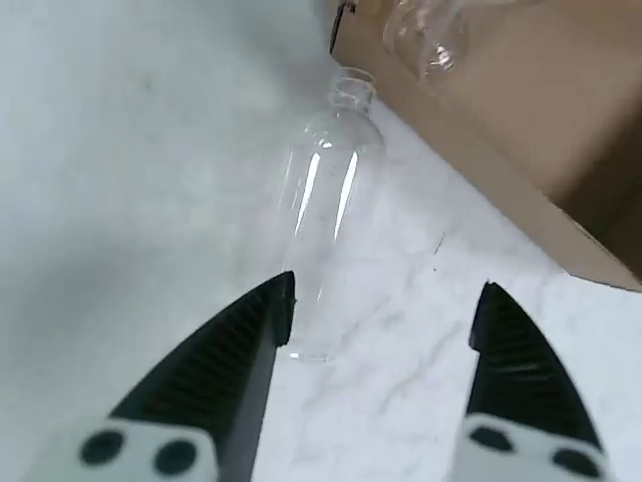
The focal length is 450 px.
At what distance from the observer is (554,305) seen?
0.233 metres

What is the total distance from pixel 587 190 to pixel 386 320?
11.7 centimetres

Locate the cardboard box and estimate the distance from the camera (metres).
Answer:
(522, 132), 0.224 metres

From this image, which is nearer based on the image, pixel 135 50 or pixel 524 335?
pixel 524 335

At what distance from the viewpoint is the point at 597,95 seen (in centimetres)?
22.5

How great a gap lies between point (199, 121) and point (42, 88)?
0.251 ft

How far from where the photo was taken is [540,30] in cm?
22.2

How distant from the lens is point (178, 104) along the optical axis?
0.226m

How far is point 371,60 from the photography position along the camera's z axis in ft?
0.609

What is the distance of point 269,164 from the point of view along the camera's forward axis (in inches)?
8.89

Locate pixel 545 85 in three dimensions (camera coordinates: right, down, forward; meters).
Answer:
(0.112, -0.073, 0.224)

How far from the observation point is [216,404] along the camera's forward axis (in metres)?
0.087

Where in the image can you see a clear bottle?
(326, 192)

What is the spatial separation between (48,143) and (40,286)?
0.225 ft

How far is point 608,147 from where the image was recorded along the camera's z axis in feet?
0.739

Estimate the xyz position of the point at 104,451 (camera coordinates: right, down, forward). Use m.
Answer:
(-0.033, 0.034, 0.072)

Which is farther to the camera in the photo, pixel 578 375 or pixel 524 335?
pixel 578 375

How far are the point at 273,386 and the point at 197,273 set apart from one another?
0.066 m
